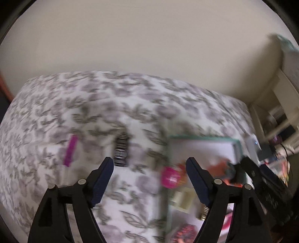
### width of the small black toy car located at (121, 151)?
2.9 cm

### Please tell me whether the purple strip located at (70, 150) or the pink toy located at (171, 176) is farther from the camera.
The purple strip

